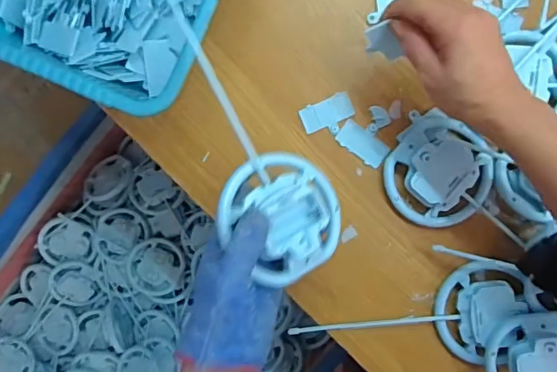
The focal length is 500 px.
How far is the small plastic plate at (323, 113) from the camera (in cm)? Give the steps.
Edges: (302, 125), (352, 104)
Physical size ≈ 5.4 cm
Apparent size = sqrt((352 - 302)^2 + (125 - 104)^2) = 54 px
Distance from the camera = focal length * physical size / apparent size = 500 * 5.4 / 54 = 50.0 cm
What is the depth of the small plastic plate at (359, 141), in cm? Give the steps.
Edges: (339, 128), (383, 161)
Physical size ≈ 5.5 cm
Apparent size = sqrt((383 - 339)^2 + (161 - 128)^2) = 55 px
Distance from the camera = focal length * physical size / apparent size = 500 * 5.5 / 55 = 50.0 cm
